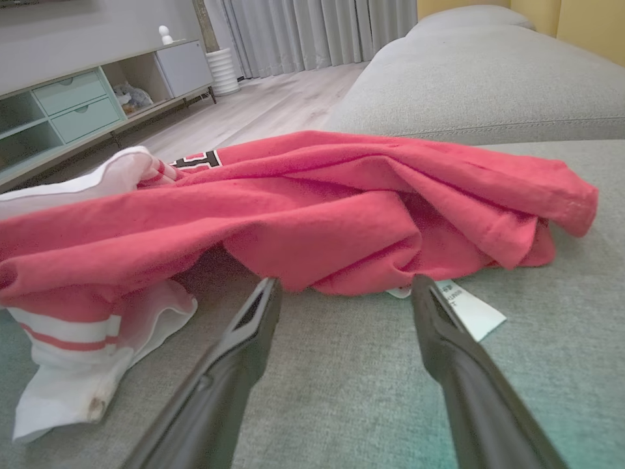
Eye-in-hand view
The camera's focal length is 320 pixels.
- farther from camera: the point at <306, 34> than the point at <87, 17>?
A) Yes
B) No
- A) Yes
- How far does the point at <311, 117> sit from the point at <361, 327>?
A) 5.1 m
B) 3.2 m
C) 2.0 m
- C) 2.0 m
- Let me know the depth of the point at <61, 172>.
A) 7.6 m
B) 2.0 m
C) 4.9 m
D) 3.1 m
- B) 2.0 m
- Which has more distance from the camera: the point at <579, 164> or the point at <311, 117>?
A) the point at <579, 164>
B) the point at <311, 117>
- B) the point at <311, 117>
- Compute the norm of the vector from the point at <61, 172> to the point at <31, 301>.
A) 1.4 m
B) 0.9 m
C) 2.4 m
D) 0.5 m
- C) 2.4 m
